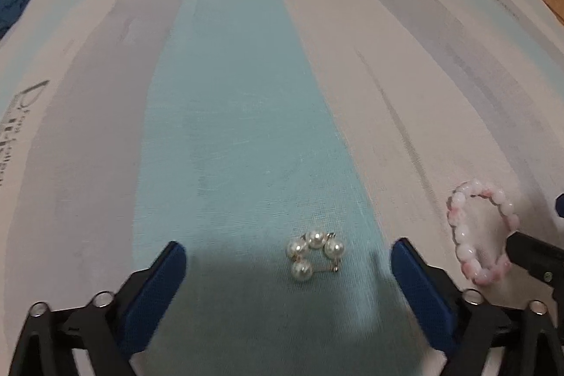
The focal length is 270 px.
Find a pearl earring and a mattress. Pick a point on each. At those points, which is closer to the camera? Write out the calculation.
Pearl earring: pixel (315, 239), depth ~ 14.1 cm
Mattress: pixel (226, 90), depth ~ 20.4 cm
Comparison: 14.1 < 20.4
Closer to the camera: pearl earring
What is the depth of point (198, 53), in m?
0.23
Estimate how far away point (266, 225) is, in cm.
14.8
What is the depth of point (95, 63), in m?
0.23
